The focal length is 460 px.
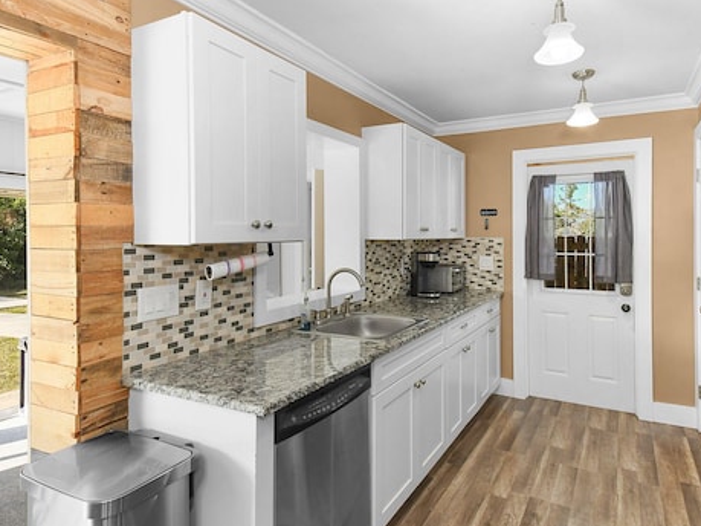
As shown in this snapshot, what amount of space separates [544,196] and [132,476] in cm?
355

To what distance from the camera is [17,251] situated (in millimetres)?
3639

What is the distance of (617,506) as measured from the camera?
7.69ft

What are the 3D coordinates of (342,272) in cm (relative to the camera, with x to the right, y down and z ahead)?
(-4, 6, 298)

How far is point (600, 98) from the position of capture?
328 centimetres

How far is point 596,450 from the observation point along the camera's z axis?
117 inches

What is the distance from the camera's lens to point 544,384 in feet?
12.9

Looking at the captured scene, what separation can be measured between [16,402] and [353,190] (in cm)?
331

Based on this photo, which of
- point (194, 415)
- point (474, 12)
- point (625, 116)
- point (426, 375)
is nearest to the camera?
point (194, 415)

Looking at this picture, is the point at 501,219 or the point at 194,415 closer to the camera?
the point at 194,415

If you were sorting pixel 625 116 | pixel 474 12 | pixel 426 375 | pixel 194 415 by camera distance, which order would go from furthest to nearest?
pixel 625 116 → pixel 426 375 → pixel 474 12 → pixel 194 415

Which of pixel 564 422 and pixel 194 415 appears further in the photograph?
pixel 564 422

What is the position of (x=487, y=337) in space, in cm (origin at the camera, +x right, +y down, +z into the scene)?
(112, 60, 364)

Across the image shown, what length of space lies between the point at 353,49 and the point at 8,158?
2809 mm

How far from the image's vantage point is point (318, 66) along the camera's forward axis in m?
2.65

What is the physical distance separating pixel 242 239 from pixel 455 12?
144cm

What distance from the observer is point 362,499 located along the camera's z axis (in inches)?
76.6

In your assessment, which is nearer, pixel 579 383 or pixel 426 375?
pixel 426 375

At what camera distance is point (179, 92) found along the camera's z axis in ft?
5.42

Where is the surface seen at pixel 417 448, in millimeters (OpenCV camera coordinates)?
(367, 987, 2460)

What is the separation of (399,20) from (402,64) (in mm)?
581

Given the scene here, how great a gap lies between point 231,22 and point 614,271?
3233 millimetres

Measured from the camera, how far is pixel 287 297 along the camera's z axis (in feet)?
8.41
